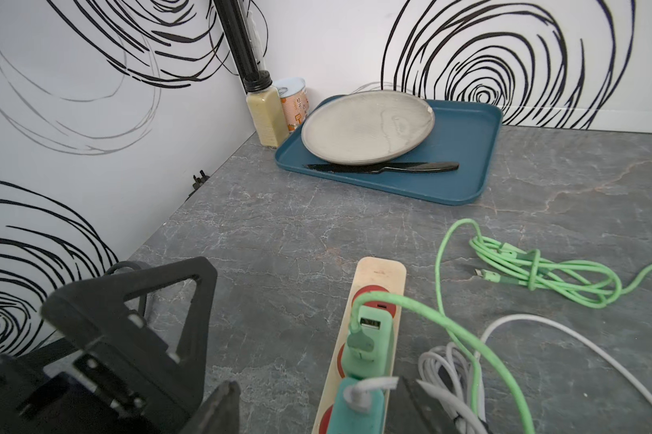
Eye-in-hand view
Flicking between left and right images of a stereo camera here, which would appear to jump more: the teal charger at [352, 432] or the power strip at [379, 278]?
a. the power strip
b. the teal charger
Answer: b
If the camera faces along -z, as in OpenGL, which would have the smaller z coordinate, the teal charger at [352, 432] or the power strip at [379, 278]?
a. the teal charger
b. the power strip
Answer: b
